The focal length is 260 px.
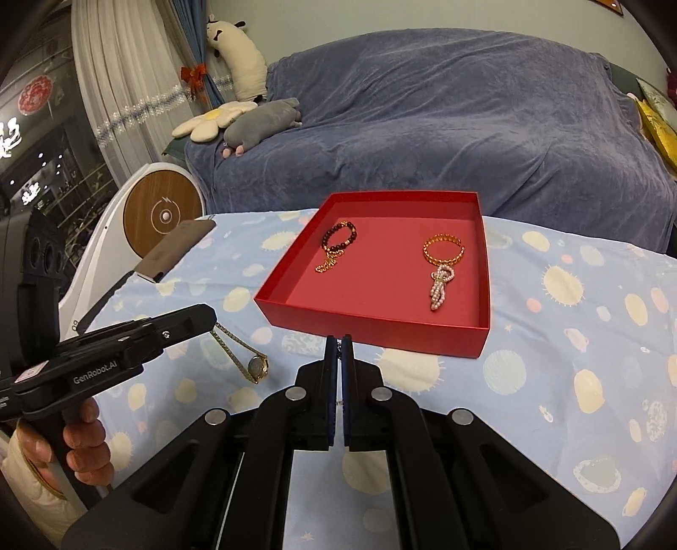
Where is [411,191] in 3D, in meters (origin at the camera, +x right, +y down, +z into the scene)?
(0.110, -0.126, 0.372)

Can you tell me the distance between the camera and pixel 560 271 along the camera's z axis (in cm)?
25.2

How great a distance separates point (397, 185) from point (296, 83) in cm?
106.4

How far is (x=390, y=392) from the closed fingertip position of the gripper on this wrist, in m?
0.054

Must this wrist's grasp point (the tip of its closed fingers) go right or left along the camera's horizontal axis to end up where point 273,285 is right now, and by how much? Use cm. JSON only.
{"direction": "left", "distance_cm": 8.0}

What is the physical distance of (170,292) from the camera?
413 millimetres

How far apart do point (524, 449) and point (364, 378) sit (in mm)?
187

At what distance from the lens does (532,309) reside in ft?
0.753

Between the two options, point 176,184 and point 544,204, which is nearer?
point 544,204

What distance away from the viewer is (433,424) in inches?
2.66

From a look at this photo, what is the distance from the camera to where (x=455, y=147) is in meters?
0.664

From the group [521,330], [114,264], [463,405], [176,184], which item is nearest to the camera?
[463,405]

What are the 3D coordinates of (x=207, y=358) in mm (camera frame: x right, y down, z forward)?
(-165, 106, 288)

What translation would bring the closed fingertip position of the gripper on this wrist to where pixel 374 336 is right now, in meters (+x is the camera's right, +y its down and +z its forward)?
(0.033, 0.023, 0.114)

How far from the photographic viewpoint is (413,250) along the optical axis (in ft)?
1.138

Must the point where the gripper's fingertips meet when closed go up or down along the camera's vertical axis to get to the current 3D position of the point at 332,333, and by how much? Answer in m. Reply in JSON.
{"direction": "down", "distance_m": 0.025}

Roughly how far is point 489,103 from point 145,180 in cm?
151.2

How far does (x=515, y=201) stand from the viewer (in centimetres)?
63.6

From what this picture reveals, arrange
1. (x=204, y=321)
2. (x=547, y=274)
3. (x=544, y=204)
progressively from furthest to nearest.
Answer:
(x=544, y=204) > (x=547, y=274) > (x=204, y=321)

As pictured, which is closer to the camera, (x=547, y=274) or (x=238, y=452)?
(x=238, y=452)

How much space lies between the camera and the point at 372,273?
0.336 m

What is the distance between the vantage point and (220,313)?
0.343m

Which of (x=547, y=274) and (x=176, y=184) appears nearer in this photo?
(x=547, y=274)

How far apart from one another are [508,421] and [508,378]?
0.139ft

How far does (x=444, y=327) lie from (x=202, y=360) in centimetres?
28.3

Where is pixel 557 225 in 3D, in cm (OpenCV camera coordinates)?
(67.6, -15.4, 58.6)

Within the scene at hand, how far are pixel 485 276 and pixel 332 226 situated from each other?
0.885 ft
